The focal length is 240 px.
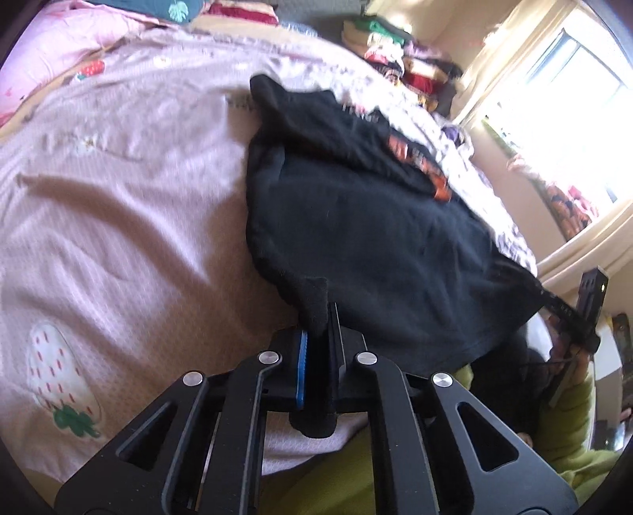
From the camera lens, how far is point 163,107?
207 mm

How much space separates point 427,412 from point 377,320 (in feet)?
0.396

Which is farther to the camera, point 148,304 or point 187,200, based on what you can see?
point 187,200

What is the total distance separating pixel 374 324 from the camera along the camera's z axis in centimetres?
17.7

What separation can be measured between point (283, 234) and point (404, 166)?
250 millimetres

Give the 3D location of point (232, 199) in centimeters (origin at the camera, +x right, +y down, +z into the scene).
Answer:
(-6.4, -4.0, 17.5)

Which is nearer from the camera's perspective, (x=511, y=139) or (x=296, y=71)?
(x=296, y=71)

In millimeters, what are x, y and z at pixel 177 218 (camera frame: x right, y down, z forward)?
(-95, -24, 148)

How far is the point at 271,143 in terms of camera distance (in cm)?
23.7

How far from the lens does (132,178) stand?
0.145m

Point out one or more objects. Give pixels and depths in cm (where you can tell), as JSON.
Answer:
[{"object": "black garment", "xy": [368, 238], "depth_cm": 21.8}, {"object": "bright window", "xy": [569, 99]}, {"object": "green sleeve", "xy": [569, 428]}, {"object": "pink bedspread", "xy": [131, 190], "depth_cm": 13.0}]

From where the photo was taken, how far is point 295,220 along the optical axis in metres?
0.187

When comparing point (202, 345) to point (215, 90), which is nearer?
point (202, 345)

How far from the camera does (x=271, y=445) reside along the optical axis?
122 millimetres

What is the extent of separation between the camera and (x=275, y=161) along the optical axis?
212mm

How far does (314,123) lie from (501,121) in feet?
7.810

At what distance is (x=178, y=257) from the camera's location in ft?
0.437

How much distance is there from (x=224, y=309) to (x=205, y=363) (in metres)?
0.035
